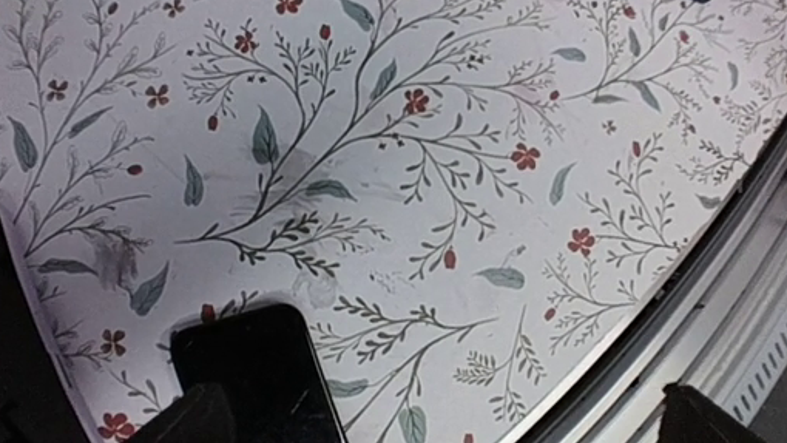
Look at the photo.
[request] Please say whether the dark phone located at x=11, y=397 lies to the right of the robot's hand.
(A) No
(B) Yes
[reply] A
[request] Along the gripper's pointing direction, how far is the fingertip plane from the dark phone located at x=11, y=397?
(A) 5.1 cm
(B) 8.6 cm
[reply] A
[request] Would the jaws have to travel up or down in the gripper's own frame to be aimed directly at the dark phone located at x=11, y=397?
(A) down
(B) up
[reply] A
